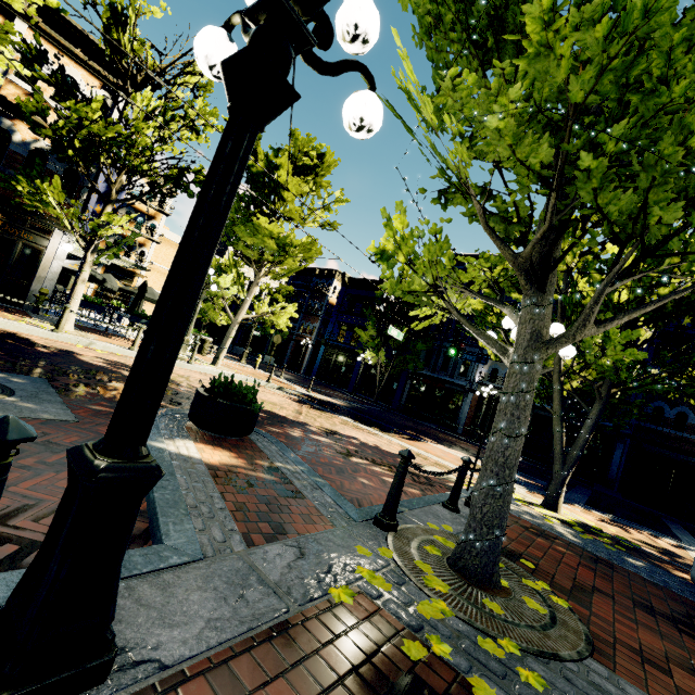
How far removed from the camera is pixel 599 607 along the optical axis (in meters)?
3.70

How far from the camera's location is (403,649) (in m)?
2.08

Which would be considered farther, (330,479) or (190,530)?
(330,479)

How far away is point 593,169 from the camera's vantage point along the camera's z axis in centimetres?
235

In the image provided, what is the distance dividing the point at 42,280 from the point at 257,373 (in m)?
9.74

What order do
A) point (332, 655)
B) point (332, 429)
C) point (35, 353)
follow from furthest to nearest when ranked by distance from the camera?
point (332, 429), point (35, 353), point (332, 655)

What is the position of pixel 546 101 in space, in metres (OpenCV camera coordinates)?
(1.70, -2.10, 2.97)

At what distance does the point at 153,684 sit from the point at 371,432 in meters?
10.6

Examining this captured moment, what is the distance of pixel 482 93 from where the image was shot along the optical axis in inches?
123

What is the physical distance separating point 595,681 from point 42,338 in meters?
12.0

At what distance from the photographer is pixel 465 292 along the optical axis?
16.0 ft

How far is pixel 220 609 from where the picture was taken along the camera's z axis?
1.94m

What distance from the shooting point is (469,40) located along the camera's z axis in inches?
138

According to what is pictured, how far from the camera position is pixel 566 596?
12.1ft

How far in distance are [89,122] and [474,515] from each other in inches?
451

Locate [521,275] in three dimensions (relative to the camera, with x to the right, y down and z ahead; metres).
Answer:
(1.71, -0.71, 3.41)

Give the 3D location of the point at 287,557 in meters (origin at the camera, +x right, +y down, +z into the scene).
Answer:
(-0.46, 1.61, 2.65)

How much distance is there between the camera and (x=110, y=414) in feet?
16.3

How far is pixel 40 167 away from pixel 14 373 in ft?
24.7

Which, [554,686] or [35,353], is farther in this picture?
[35,353]

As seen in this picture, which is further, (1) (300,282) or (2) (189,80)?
(1) (300,282)

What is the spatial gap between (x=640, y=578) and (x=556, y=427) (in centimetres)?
341

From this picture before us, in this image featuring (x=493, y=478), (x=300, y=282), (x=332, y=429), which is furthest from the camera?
(x=300, y=282)
